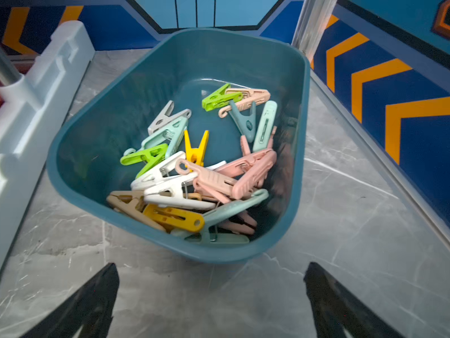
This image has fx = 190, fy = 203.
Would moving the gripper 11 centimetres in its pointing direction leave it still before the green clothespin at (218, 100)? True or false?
True
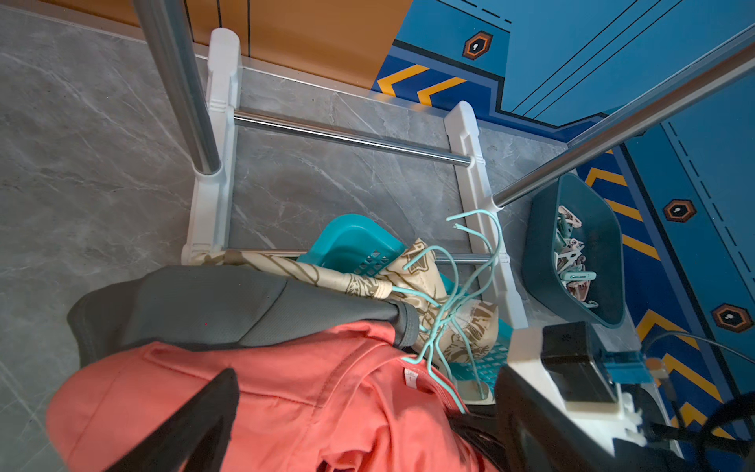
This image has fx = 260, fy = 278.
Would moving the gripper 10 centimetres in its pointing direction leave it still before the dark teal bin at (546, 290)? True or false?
True
